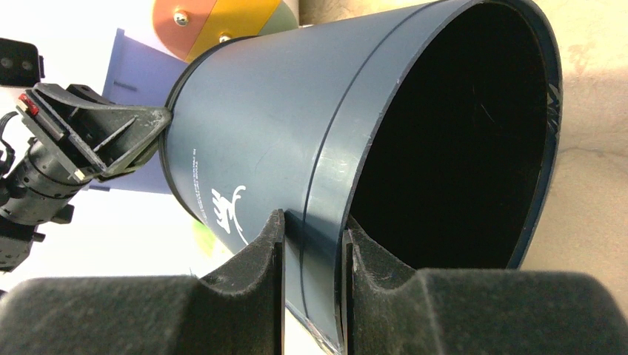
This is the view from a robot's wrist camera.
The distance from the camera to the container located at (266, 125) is 156 millimetres.
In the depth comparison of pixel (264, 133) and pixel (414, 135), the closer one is pixel (264, 133).
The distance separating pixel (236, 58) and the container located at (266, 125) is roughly 96 millimetres.
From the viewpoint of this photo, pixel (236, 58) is 224 millimetres away.
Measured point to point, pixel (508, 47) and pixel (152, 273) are 1017 millimetres apart.
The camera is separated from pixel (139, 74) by 409 millimetres.
